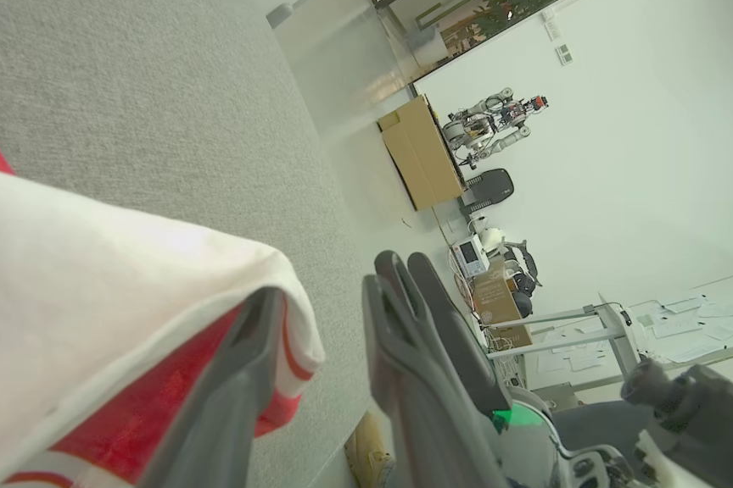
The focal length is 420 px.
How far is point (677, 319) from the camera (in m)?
2.769
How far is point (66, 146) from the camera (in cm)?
17.1
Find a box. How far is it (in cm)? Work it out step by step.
Location: (420, 153)
Endpoints: (400, 108), (442, 202)
Size in the image = √((442 - 400)² + (202 - 108)²) = 103 px
True size ≈ 57.0 cm
Depth = focal length · true size / size in the image = 420 · 57.0 / 103 = 232.4 cm
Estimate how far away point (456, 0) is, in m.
3.652
